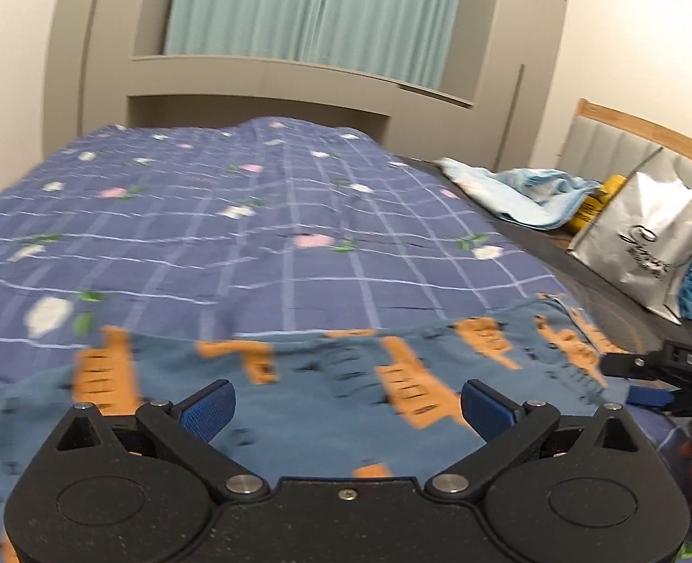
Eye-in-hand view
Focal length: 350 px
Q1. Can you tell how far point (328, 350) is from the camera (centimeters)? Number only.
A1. 23.1

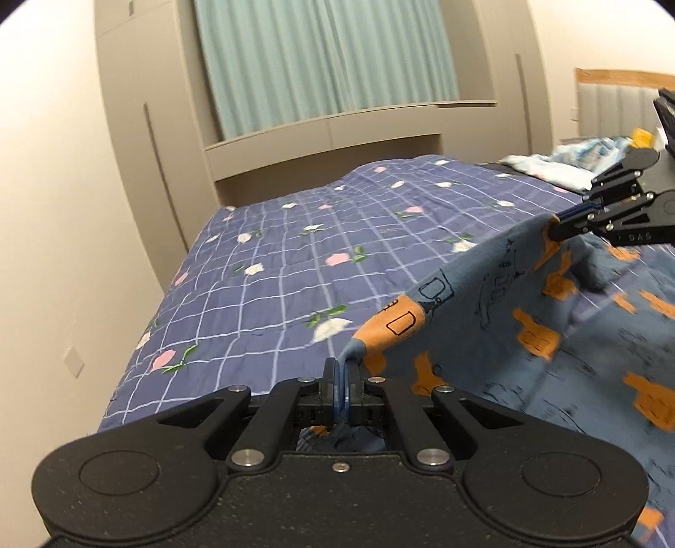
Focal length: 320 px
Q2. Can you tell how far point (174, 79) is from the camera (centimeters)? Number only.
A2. 123.1

